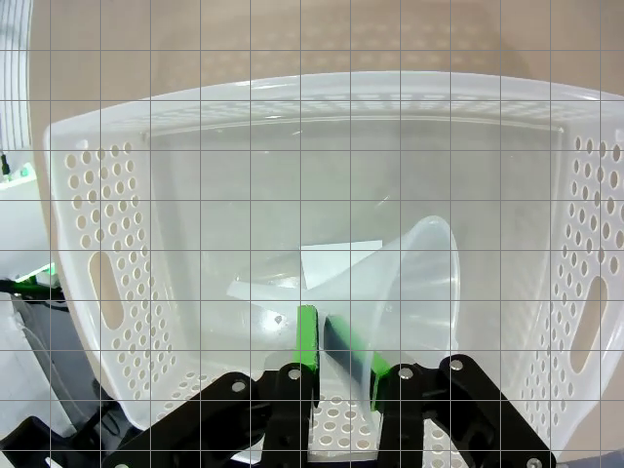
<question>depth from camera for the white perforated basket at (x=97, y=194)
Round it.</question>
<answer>0.18 m.</answer>
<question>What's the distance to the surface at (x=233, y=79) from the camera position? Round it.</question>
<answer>0.19 m.</answer>
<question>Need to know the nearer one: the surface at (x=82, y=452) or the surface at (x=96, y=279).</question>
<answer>The surface at (x=96, y=279).</answer>
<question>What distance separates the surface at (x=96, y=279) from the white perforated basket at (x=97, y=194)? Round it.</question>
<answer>0.06 m.</answer>
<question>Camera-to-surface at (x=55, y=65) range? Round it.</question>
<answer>0.21 m.</answer>
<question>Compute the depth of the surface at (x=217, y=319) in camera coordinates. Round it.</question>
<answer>0.25 m.</answer>
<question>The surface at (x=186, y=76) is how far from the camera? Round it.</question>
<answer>0.20 m.</answer>
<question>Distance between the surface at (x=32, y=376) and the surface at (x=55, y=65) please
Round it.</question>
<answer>2.74 m.</answer>
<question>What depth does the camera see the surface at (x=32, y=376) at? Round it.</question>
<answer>1.87 m.</answer>
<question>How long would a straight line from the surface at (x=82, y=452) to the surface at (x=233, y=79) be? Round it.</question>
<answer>2.22 m.</answer>
